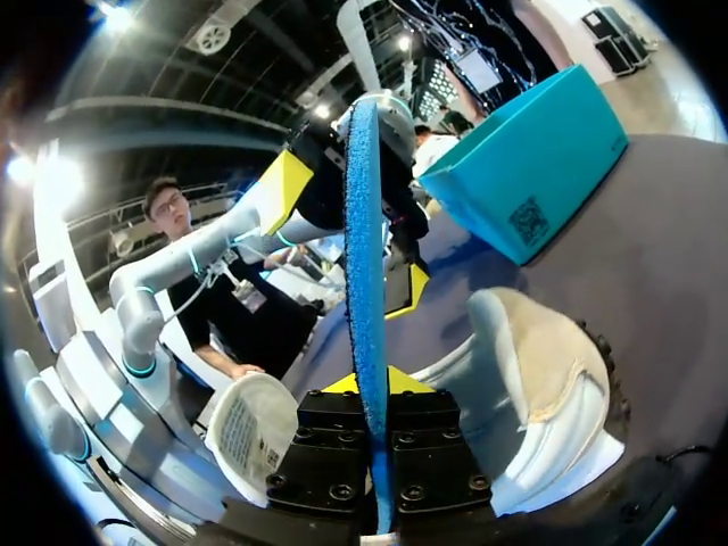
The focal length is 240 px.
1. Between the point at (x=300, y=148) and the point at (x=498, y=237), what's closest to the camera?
The point at (x=300, y=148).
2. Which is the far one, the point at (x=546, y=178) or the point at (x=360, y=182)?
The point at (x=546, y=178).
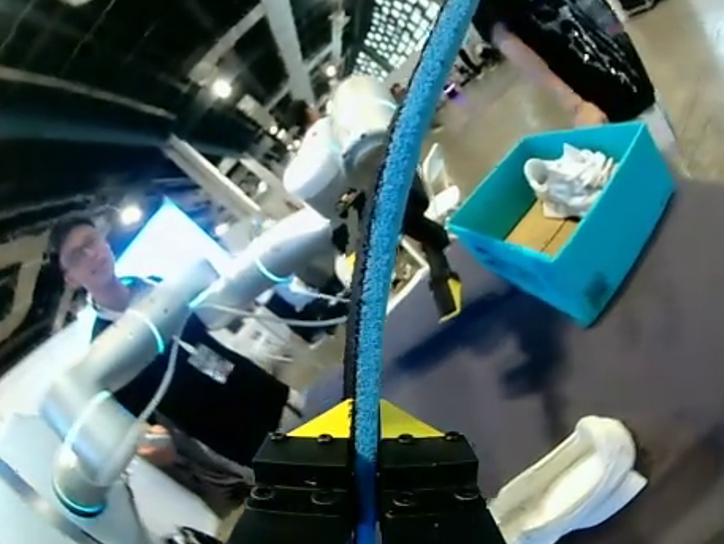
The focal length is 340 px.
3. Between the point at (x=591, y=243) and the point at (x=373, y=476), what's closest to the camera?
The point at (x=373, y=476).
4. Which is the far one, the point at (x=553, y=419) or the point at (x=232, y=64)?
The point at (x=232, y=64).
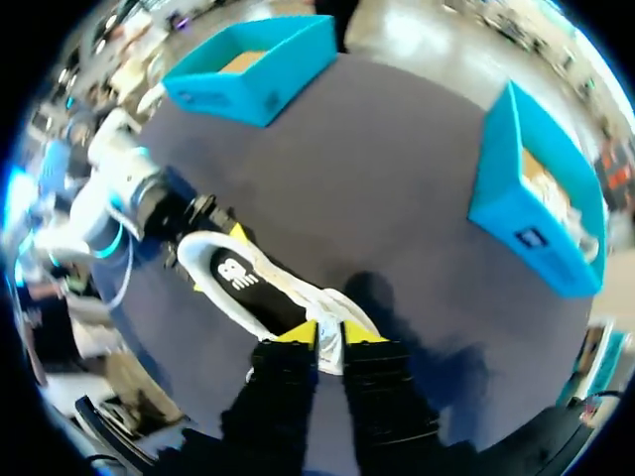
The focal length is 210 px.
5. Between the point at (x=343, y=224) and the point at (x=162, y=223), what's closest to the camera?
The point at (x=162, y=223).
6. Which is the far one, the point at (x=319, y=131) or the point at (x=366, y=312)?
The point at (x=319, y=131).
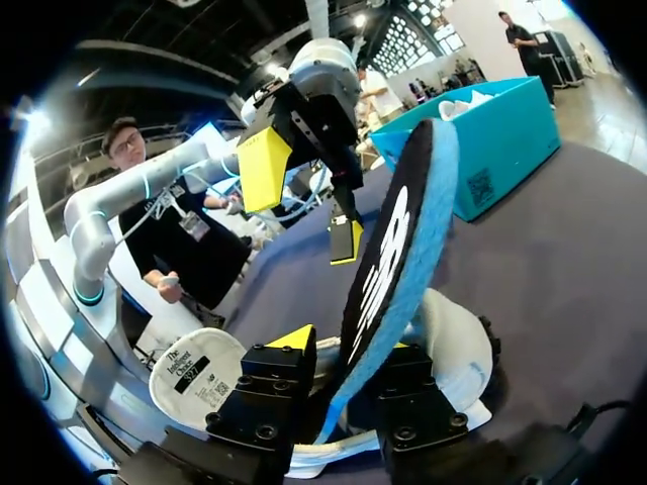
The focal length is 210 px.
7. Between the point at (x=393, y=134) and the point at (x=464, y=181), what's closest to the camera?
The point at (x=464, y=181).
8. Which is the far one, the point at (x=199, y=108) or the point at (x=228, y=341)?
The point at (x=199, y=108).
